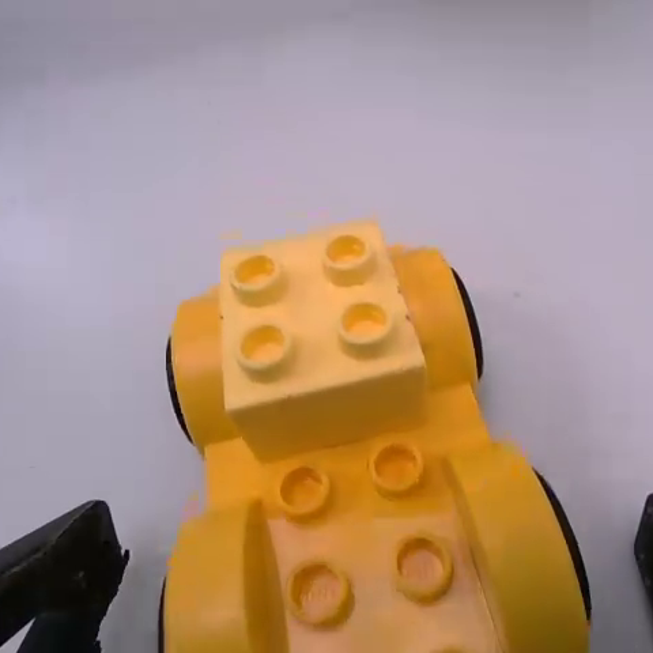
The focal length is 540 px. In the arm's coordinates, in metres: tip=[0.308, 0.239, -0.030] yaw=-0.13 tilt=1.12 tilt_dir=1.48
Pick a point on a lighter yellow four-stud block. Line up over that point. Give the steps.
Lighter yellow four-stud block: at (325, 328)
Going straight down, the gripper lands at: (378, 528)
Error right in the image ≈ -0.005 m
Error up in the image ≈ 0.024 m
Image right, in the arm's axes = (cos(yaw), sin(yaw)) = (cos(-0.13), sin(-0.13)) = (0.992, -0.130)
Image up, in the arm's axes = (-sin(yaw), cos(yaw)) = (0.130, 0.992)
Move = error right × image right + error up × image up = -0.005 × (0.992, -0.130) + 0.024 × (0.130, 0.992) = (-0.002, 0.024) m
Target = tip + move = (0.308, 0.239) + (-0.002, 0.024) = (0.306, 0.263) m
Length of the move = √((-0.002)² + 0.024²) = 0.024 m
Lined up to begin with (within 0.02 m)? 0.024 ≥ 0.02, so no
